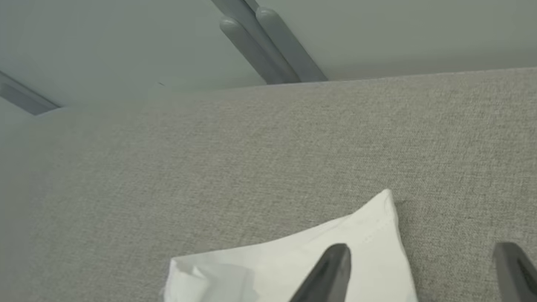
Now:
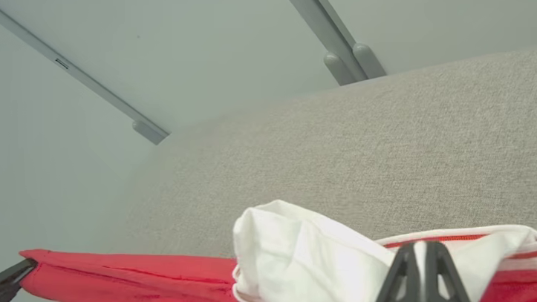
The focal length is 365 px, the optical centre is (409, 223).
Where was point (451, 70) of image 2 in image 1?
[355, 109]
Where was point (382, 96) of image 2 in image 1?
[256, 138]
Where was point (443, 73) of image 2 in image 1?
[343, 112]
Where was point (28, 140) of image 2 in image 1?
out of view
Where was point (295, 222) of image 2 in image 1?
moved
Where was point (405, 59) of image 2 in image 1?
[321, 31]
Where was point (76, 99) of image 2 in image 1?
out of view
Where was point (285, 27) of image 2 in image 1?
out of view
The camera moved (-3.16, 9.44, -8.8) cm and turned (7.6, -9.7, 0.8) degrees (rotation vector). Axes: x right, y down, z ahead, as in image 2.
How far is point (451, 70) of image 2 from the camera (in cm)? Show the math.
Same point in image 1: (355, 109)
Lens distortion: small
Corrected for the turn = (355, 109) rotated by (-7.6, 9.7, -0.8) degrees = (417, 162)
Disparity in y = 162 − 70 = 92 px
Pixels from centre = 162 − 223 = -61 px
Depth = (focal length × move down − pixels from centre × move ahead) ÷ disparity = (365 × 9.44 − (-61) × (-8.8)) ÷ 92 = (3445.6 − 536.8) ÷ 92 = 2908.8 ÷ 92 = 31.6 cm
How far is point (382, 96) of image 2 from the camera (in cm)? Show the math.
Same point in image 1: (256, 138)
Lens distortion: small
Corrected for the turn = (256, 138) rotated by (-7.6, 9.7, -0.8) degrees = (326, 193)
Disparity in y = 193 − 96 = 97 px
Pixels from centre = 193 − 223 = -30 px
Depth = (focal length × move down − pixels from centre × move ahead) ÷ disparity = (365 × 9.44 − (-30) × (-8.8)) ÷ 97 = (3445.6 − 264) ÷ 97 = 3181.6 ÷ 97 = 32.8 cm
